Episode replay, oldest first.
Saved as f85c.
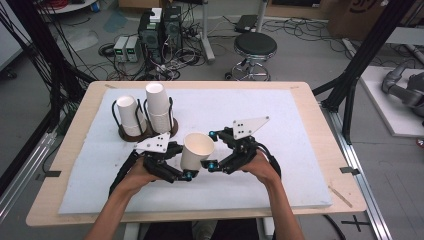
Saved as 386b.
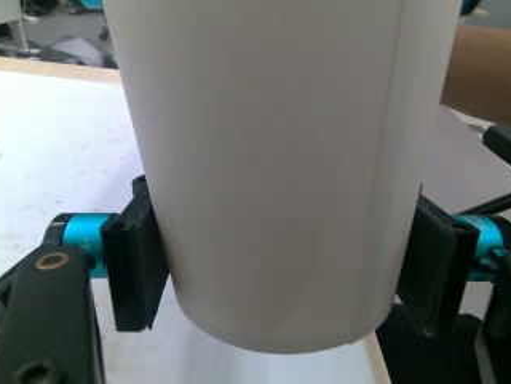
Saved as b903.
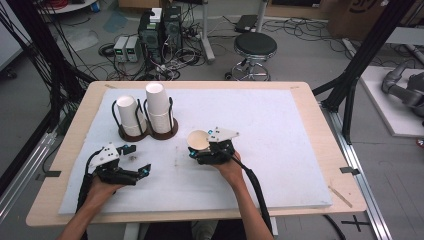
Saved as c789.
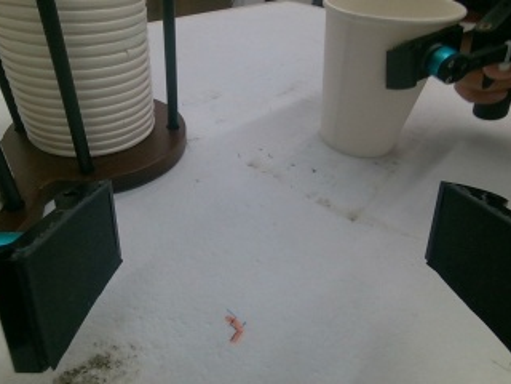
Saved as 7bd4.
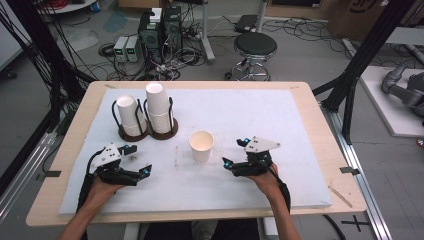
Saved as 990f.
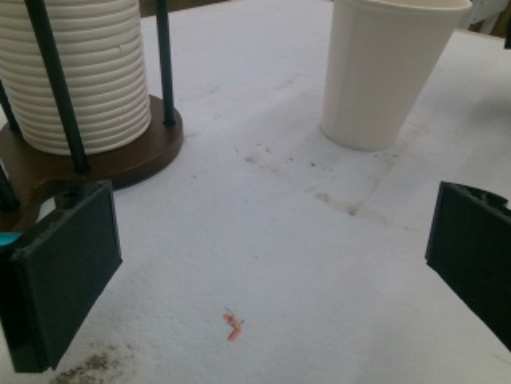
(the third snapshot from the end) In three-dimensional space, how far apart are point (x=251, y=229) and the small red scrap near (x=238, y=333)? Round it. 6cm
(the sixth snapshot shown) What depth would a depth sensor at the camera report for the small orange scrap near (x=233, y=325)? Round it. 13cm
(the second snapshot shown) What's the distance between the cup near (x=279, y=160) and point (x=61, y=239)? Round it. 5cm
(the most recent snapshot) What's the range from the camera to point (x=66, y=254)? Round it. 7cm
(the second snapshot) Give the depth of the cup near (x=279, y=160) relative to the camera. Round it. 5cm
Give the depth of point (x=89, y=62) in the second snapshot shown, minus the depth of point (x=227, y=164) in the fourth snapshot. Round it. 150cm
